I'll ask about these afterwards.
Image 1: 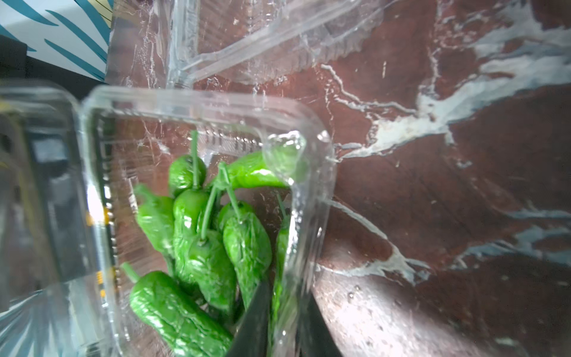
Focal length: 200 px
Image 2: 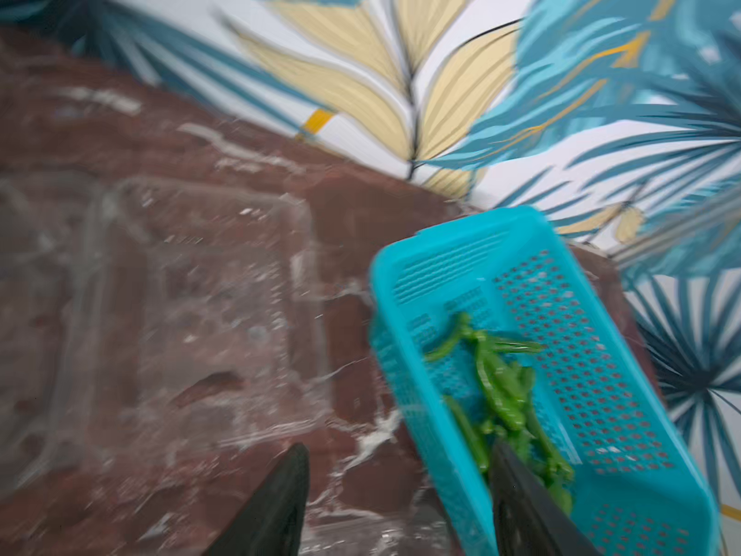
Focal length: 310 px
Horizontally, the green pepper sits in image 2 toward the right.
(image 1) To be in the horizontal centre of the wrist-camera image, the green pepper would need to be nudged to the right.
